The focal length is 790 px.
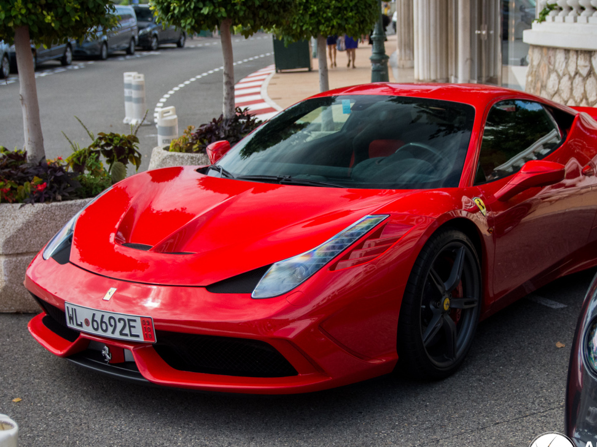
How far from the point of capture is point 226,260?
3099 millimetres

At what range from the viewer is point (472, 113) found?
401cm

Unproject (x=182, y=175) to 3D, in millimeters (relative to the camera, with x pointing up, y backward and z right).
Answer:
(251, -4184, -606)

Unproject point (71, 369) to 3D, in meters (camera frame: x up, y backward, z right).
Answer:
(-0.69, -3.78, -1.07)

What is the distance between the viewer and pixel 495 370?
11.8ft

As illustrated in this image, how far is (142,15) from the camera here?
32920 mm

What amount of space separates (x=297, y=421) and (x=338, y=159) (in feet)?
4.42

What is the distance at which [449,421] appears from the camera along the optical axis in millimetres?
3145

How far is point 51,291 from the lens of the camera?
333cm

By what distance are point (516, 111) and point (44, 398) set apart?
279cm

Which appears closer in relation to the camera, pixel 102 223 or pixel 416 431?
pixel 416 431

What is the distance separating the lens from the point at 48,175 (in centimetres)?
488

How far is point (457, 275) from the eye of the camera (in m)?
3.50

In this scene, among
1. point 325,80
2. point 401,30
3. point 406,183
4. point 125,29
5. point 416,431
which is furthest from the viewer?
point 125,29

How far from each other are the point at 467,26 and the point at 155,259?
13.7 m

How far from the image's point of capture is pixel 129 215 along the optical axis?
3718mm

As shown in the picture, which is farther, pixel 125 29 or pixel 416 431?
pixel 125 29

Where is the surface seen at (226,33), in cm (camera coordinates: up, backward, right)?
(178, -745, -67)

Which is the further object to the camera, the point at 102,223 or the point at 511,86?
the point at 511,86

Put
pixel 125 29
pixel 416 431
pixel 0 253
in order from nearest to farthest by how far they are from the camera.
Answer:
1. pixel 416 431
2. pixel 0 253
3. pixel 125 29

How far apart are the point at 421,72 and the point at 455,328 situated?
14038 millimetres

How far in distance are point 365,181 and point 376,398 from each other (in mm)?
1009

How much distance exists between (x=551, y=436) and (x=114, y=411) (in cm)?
176
